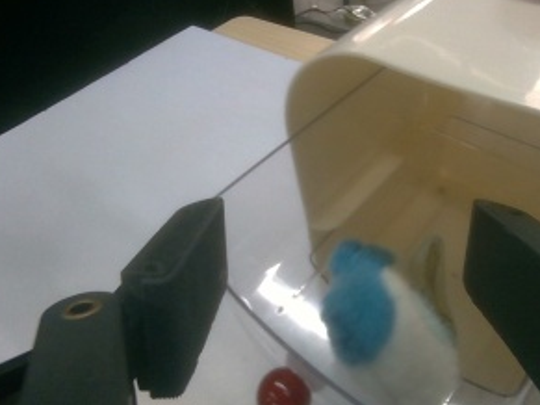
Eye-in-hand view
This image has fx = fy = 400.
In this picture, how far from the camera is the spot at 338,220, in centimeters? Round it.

Seen from the camera, the spot at 338,220 lies at a depth of 21 centimeters.

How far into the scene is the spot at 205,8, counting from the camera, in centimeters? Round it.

The depth of the spot at 205,8 is 113 centimeters.

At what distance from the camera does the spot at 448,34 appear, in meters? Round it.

The distance from the camera to the spot at 448,34 is 0.12 meters.

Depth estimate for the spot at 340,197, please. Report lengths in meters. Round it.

From the lens, the spot at 340,197 is about 0.21 meters away.

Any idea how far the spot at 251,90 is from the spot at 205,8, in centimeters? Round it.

The Euclidean distance from the spot at 251,90 to the spot at 205,8 measures 77 centimeters.

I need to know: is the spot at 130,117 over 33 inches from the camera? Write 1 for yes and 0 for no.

0

